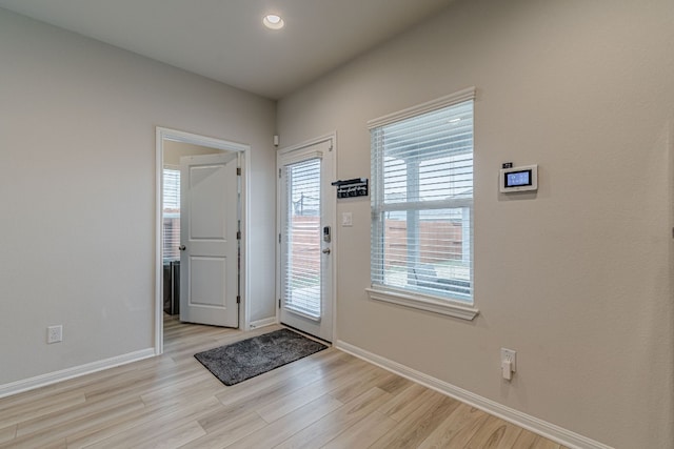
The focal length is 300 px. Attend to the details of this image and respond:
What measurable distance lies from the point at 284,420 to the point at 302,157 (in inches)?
98.1

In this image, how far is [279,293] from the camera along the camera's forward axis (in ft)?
12.5

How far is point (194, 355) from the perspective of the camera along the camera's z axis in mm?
2863

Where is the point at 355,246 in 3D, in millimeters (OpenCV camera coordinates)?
(174, 209, 2875)

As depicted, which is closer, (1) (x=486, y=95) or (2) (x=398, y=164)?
(1) (x=486, y=95)

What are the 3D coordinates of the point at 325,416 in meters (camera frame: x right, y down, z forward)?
(-0.07, 1.24, 1.95)

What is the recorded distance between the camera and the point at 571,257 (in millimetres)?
1689

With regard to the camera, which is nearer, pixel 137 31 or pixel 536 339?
pixel 536 339

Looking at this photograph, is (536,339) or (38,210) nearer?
(536,339)

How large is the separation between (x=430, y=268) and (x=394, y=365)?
89 centimetres

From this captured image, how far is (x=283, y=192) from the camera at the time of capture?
12.2ft

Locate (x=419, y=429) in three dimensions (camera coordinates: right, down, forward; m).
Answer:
(0.50, 1.24, 1.83)

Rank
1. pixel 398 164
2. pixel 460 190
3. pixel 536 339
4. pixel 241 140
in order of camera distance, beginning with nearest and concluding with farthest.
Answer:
pixel 536 339 < pixel 460 190 < pixel 398 164 < pixel 241 140

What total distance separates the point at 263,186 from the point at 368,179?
1.54m

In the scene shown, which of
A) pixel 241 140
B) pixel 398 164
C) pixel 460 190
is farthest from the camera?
pixel 241 140

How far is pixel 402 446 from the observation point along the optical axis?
5.56 ft

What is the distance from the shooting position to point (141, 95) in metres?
2.83

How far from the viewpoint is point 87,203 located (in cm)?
255

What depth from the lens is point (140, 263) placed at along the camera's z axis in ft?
9.32

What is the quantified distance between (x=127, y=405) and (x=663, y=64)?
12.0 feet

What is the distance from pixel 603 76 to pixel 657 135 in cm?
40

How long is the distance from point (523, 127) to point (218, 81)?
9.90 feet

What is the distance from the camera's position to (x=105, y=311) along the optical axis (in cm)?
264
